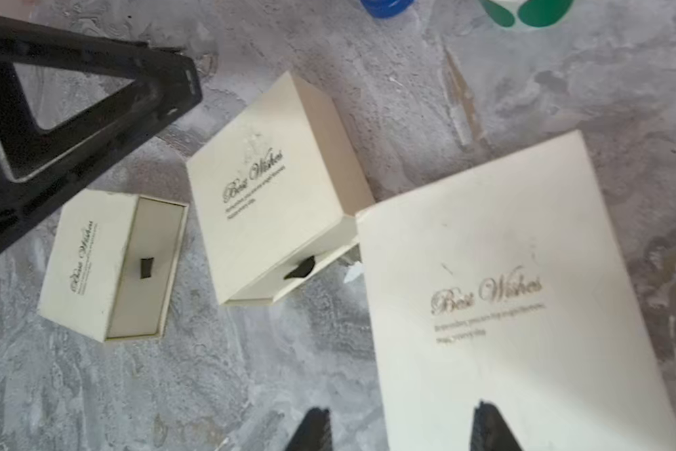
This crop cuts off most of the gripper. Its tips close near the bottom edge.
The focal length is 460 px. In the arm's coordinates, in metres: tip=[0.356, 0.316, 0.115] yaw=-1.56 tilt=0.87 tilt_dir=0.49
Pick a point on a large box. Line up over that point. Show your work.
Large box: at (506, 293)
Going straight down, the gripper lands at: (502, 392)
Offset right in the picture ≈ 0.003 m
Offset up in the picture ≈ 0.029 m
Picture right, in the arm's axes = (cos(yaw), sin(yaw)) = (cos(-1.56), sin(-1.56)) = (0.011, -1.000)
Picture up, in the arm's axes = (-sin(yaw), cos(yaw)) = (1.000, 0.011)
Move = offset right × picture right + offset up × picture up = 0.003 × (0.011, -1.000) + 0.029 × (1.000, 0.011) = (0.029, -0.003) m
New position = tip + move = (0.356, 0.316) + (0.029, -0.003) = (0.385, 0.313) m
Distance to move = √(0.029² + (-0.003)²) = 0.029 m
Lined up before the move (within 0.02 m)? 0.029 ≥ 0.02, so no
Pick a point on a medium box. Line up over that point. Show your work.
Medium box: at (273, 195)
Going straight down, the gripper lands at: (502, 392)
Offset right in the picture ≈ -0.105 m
Offset up in the picture ≈ 0.073 m
Picture right, in the arm's axes = (cos(yaw), sin(yaw)) = (cos(-1.56), sin(-1.56)) = (0.011, -1.000)
Picture up, in the arm's axes = (-sin(yaw), cos(yaw)) = (1.000, 0.011)
Move = offset right × picture right + offset up × picture up = -0.105 × (0.011, -1.000) + 0.073 × (1.000, 0.011) = (0.072, 0.106) m
New position = tip + move = (0.356, 0.316) + (0.072, 0.106) = (0.428, 0.422) m
Distance to move = √(0.072² + 0.106²) = 0.128 m
Lined up before the move (within 0.02 m)? 0.128 ≥ 0.02, so no
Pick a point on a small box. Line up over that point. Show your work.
Small box: at (90, 258)
Going straight down, the gripper lands at: (502, 392)
Offset right in the picture ≈ -0.250 m
Offset up in the picture ≈ 0.053 m
Picture right, in the arm's axes = (cos(yaw), sin(yaw)) = (cos(-1.56), sin(-1.56)) = (0.011, -1.000)
Picture up, in the arm's axes = (-sin(yaw), cos(yaw)) = (1.000, 0.011)
Move = offset right × picture right + offset up × picture up = -0.250 × (0.011, -1.000) + 0.053 × (1.000, 0.011) = (0.050, 0.251) m
New position = tip + move = (0.356, 0.316) + (0.050, 0.251) = (0.406, 0.567) m
Distance to move = √(0.050² + 0.251²) = 0.256 m
Lined up before the move (within 0.02 m)? 0.256 ≥ 0.02, so no
